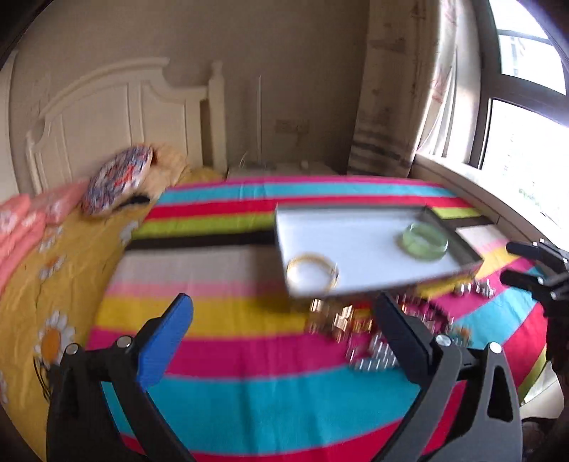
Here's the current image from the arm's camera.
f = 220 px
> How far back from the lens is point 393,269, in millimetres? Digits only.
262
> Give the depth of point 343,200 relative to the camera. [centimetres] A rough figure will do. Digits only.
43
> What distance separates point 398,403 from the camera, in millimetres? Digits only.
125
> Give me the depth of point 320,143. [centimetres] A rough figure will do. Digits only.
112
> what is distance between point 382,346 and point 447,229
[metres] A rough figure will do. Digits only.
0.26
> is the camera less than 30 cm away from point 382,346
yes
